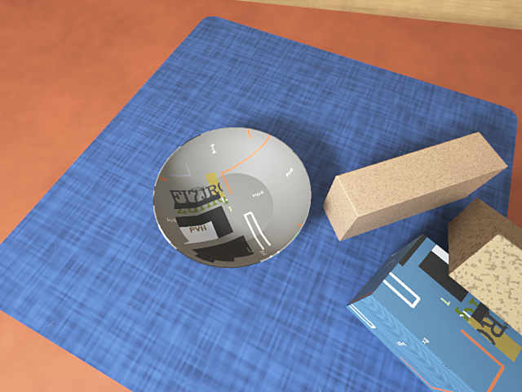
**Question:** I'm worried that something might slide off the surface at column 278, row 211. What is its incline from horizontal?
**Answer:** 37 deg

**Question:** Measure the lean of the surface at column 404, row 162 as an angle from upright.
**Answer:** 90 deg

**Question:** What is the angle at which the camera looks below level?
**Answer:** 63 deg

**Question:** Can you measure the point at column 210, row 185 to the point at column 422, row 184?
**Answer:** 7.4 in

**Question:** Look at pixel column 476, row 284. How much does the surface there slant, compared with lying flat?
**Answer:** 47 deg

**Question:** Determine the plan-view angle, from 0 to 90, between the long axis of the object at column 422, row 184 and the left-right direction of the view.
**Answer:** 19 deg

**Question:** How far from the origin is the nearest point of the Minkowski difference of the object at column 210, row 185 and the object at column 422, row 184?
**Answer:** 0.7 in

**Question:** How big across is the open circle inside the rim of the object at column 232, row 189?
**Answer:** 5.2 in

